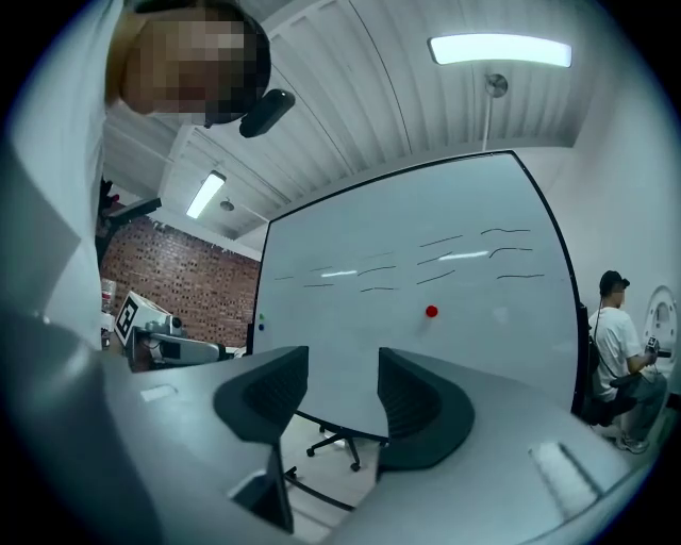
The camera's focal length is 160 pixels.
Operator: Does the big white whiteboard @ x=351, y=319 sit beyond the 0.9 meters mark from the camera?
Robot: no
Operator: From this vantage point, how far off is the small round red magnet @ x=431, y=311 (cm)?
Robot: 36.0
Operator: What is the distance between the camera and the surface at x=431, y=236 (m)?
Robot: 0.411
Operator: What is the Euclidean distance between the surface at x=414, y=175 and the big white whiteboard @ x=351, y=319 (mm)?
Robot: 529
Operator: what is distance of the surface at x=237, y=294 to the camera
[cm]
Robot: 262.5
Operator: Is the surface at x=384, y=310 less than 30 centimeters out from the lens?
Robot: no
